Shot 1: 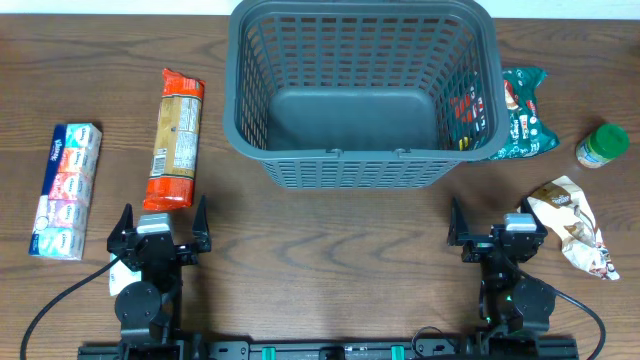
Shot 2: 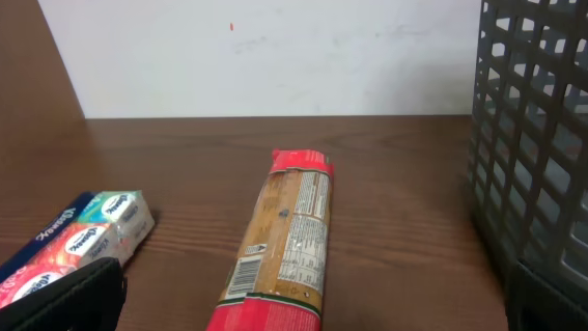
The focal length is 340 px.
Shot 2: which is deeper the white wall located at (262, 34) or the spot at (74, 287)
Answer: the white wall located at (262, 34)
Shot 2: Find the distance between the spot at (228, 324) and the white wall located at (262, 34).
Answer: 0.457 metres
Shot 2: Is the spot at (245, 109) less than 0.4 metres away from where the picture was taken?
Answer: no
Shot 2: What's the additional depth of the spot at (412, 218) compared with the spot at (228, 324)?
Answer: 0.123 metres
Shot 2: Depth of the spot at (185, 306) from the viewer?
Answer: 0.304 metres
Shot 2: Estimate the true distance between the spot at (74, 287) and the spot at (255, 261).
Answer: 0.241 metres
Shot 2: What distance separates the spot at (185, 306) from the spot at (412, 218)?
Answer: 0.253 metres
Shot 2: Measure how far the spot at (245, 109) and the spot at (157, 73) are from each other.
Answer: 0.179 metres
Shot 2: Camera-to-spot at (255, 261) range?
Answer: 0.304 metres
